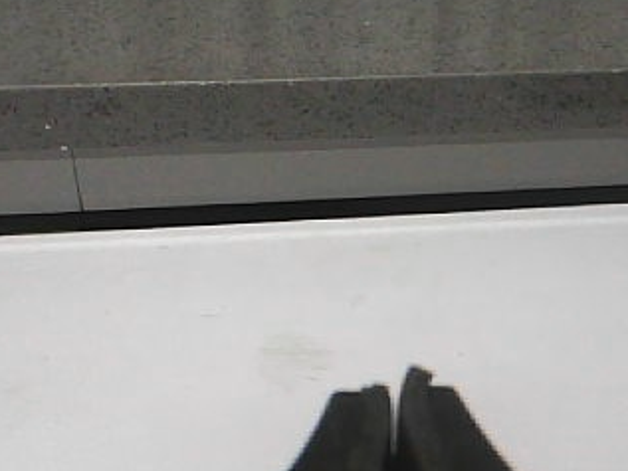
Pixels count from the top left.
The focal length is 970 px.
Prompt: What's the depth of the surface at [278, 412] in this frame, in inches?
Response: 18.3in, roughly.

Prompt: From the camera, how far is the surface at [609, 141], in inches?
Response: Somewhere near 23.3in.

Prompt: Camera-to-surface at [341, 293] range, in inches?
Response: It's 21.3in away.

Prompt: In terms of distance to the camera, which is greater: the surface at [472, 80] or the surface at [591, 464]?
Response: The surface at [472, 80] is deeper.

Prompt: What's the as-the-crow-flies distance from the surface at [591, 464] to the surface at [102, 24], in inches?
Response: Straight line: 15.5in.

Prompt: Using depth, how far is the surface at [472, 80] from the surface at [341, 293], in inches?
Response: approx 5.7in

